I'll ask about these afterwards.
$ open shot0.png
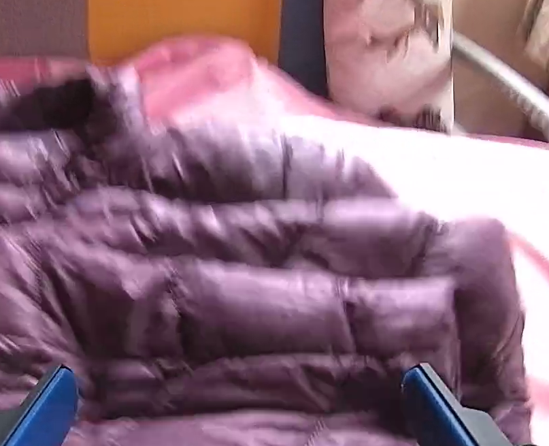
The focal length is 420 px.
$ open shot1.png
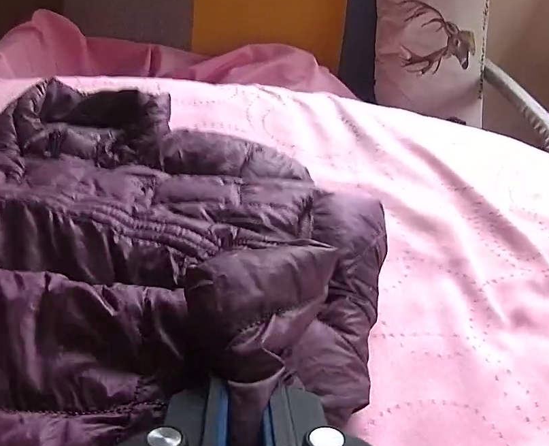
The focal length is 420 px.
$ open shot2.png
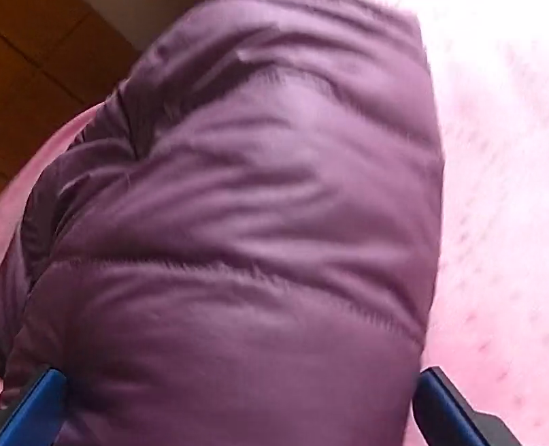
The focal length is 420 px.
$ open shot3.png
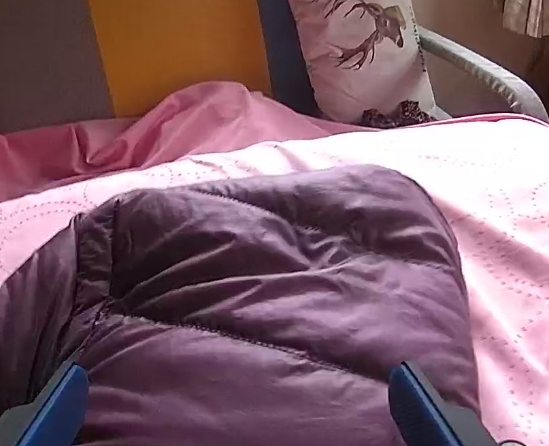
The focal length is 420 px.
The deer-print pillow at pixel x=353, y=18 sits 0.828 metres from the camera.
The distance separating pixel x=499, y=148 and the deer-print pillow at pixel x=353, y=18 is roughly 0.549 metres.
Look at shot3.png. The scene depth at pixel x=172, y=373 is 0.131 metres.
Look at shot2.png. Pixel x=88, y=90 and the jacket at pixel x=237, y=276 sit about 1.500 metres from each other.
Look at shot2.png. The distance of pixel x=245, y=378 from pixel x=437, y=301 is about 0.090 metres.
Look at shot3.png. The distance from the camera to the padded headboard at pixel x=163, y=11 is 0.856 metres.
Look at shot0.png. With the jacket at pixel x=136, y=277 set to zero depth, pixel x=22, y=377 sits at -0.029 metres.
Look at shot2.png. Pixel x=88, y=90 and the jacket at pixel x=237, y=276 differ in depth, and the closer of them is the jacket at pixel x=237, y=276.
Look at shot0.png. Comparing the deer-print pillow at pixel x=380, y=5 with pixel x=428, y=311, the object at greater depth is the deer-print pillow at pixel x=380, y=5.
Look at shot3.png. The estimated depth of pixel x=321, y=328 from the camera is 0.142 metres.
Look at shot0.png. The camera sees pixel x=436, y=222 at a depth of 0.156 metres.
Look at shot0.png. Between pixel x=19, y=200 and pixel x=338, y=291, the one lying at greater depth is pixel x=19, y=200.
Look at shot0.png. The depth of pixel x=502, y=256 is 0.146 metres.
